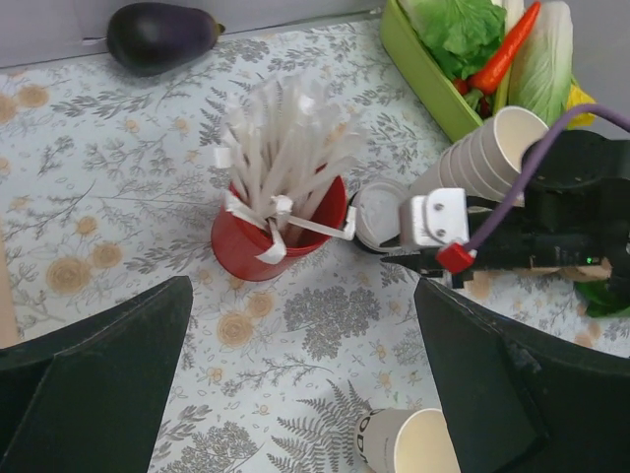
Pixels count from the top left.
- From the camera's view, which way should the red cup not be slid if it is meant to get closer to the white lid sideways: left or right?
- Left.
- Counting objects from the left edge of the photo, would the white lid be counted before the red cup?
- No.
